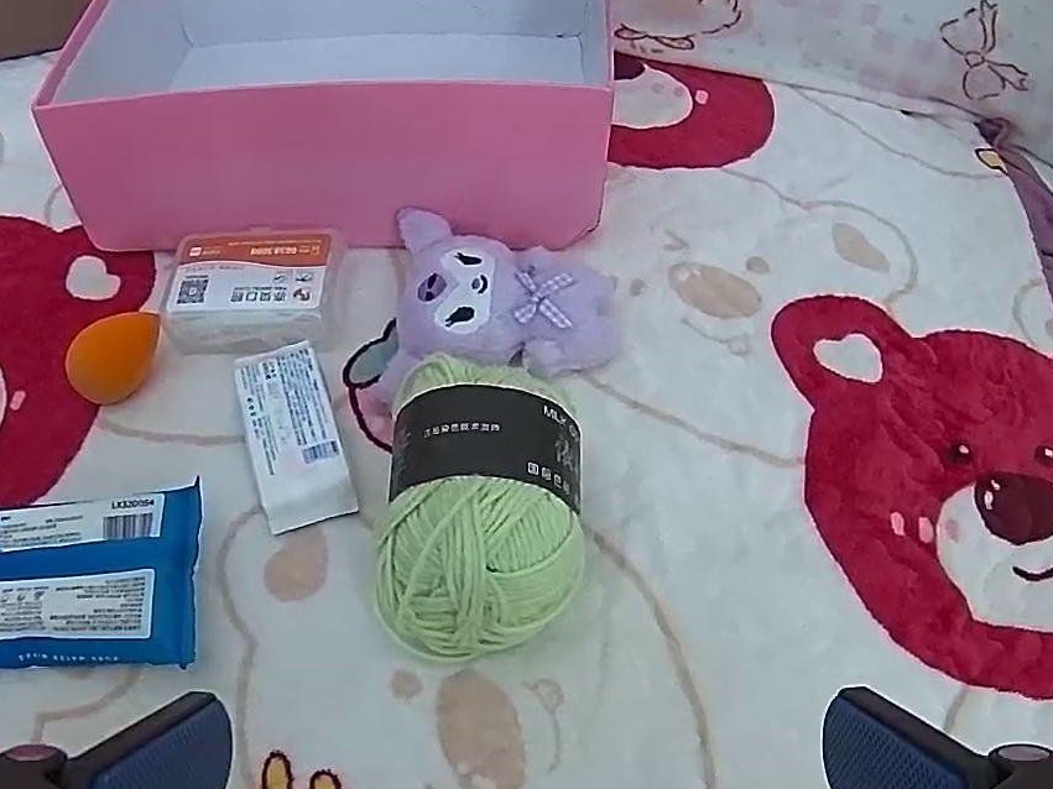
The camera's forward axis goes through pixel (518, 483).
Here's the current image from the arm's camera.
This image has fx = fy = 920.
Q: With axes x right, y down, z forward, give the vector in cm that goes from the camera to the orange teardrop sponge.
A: -19.8, -6.2, 40.8
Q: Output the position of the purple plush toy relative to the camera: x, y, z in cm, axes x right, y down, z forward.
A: -1.4, -8.4, 41.1
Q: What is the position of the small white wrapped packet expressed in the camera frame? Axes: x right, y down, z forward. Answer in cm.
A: -10.0, -2.2, 39.3
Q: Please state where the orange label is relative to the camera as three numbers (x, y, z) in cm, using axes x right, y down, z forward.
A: -12.9, -9.5, 42.4
